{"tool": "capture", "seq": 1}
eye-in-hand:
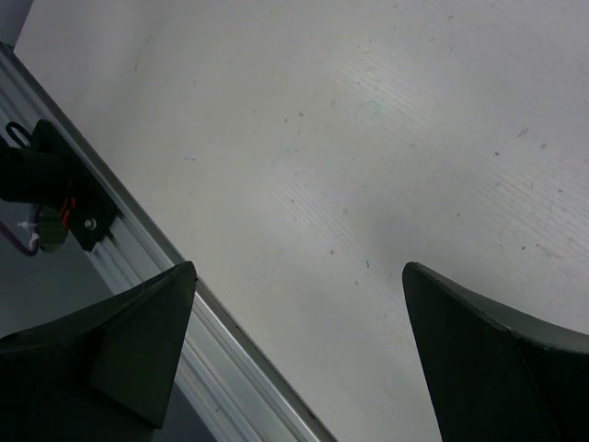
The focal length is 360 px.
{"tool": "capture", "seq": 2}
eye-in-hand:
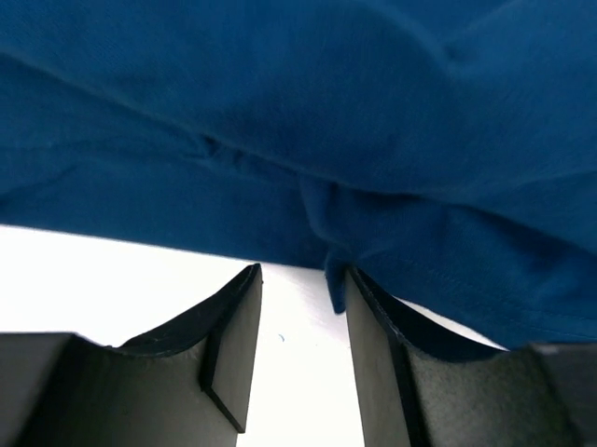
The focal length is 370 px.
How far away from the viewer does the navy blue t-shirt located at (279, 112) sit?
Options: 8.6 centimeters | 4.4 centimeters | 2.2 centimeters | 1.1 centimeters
8.6 centimeters

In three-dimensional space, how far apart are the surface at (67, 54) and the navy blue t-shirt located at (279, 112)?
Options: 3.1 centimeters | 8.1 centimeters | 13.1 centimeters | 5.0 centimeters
5.0 centimeters

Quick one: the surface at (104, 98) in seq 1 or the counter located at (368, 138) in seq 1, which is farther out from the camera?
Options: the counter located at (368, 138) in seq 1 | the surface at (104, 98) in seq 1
the surface at (104, 98) in seq 1

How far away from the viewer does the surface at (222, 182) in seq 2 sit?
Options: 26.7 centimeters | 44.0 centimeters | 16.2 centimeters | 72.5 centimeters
16.2 centimeters

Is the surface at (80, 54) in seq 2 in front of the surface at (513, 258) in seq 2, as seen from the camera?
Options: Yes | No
Yes

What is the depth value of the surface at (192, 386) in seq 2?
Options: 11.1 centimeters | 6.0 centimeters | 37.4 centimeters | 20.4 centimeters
6.0 centimeters

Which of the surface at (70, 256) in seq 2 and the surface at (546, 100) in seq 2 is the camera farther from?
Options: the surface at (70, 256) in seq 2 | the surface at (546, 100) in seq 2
the surface at (70, 256) in seq 2

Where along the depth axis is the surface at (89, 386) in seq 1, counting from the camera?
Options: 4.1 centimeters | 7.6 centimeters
7.6 centimeters

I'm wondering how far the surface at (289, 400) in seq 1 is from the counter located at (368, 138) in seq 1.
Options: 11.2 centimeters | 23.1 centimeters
23.1 centimeters

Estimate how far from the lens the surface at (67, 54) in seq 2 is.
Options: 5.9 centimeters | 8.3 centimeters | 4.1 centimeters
8.3 centimeters

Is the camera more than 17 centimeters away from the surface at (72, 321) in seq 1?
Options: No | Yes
No

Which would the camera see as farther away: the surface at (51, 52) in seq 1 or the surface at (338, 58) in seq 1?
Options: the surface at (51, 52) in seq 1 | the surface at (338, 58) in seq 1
the surface at (51, 52) in seq 1

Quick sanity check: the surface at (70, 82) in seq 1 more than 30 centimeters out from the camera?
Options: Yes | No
Yes

